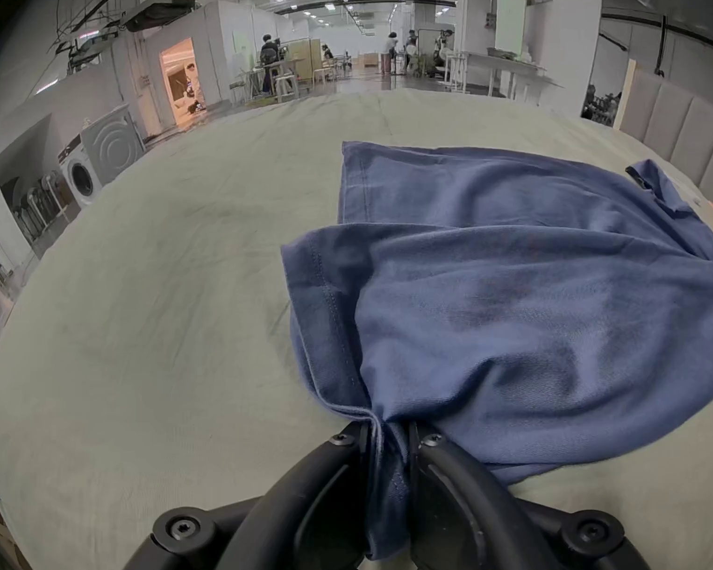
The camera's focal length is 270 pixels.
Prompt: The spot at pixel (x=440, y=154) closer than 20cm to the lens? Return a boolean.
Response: false

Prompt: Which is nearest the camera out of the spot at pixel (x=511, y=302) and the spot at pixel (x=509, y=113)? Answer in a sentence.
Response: The spot at pixel (x=511, y=302) sits closer.

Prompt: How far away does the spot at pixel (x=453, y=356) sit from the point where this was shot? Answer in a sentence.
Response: The camera is 10.1cm from the spot at pixel (x=453, y=356).

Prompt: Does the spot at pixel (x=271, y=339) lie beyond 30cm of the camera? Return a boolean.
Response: false

